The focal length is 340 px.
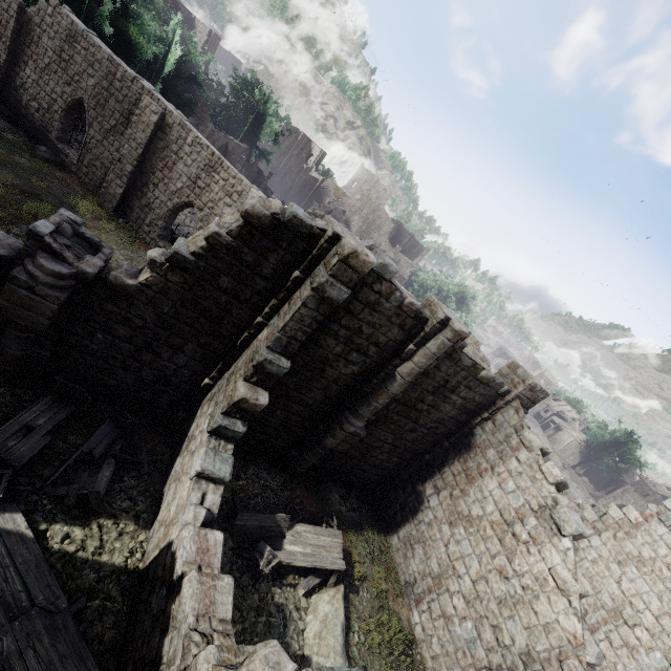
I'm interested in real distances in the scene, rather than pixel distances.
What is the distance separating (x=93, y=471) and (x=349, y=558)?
28.1ft

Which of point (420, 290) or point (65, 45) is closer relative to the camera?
point (65, 45)

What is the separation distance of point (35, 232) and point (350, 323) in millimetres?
7573

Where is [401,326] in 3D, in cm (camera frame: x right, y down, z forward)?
(201, -27, 1028)

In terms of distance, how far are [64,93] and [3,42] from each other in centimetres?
408

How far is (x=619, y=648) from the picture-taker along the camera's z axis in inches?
428

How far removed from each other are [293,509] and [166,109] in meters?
19.5

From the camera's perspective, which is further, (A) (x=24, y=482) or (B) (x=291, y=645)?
(B) (x=291, y=645)

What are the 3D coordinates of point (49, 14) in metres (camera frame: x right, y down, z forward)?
(-14.73, -16.57, 17.30)

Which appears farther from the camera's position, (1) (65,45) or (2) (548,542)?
(1) (65,45)

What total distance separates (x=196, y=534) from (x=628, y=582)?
1447 centimetres

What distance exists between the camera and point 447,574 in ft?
37.2

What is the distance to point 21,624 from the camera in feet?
18.5

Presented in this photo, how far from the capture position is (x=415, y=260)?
248 ft

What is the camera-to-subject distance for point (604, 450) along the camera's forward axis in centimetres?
6425

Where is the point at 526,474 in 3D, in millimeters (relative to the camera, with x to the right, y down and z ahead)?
(6273, 4555, 11000)

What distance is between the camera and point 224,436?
8539 millimetres

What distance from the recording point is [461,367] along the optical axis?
1163 centimetres

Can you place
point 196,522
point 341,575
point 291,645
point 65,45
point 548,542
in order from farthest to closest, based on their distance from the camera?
1. point 65,45
2. point 341,575
3. point 548,542
4. point 291,645
5. point 196,522

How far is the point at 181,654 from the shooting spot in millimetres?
4750

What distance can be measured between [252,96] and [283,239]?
41108 millimetres

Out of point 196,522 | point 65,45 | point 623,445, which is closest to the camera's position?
point 196,522

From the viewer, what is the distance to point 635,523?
12.2 metres
